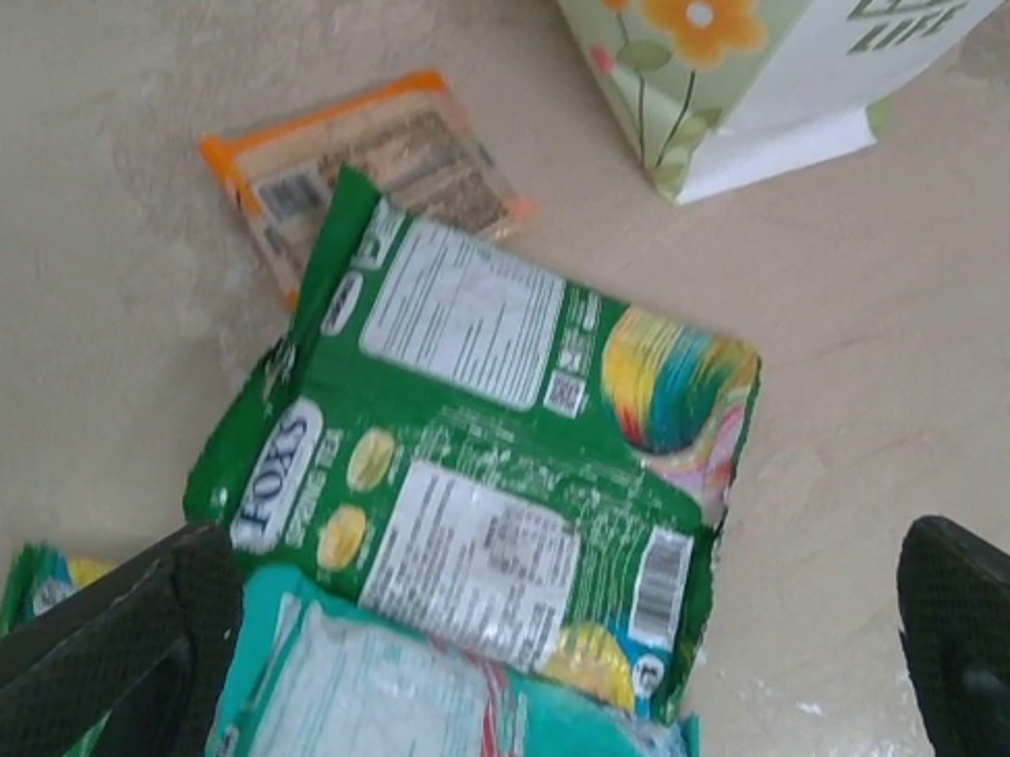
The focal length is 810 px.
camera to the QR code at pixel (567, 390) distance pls about 26 cm
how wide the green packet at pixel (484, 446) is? about 16 cm
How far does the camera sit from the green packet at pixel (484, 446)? about 25 cm
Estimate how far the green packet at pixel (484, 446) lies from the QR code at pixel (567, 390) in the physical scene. about 3 cm
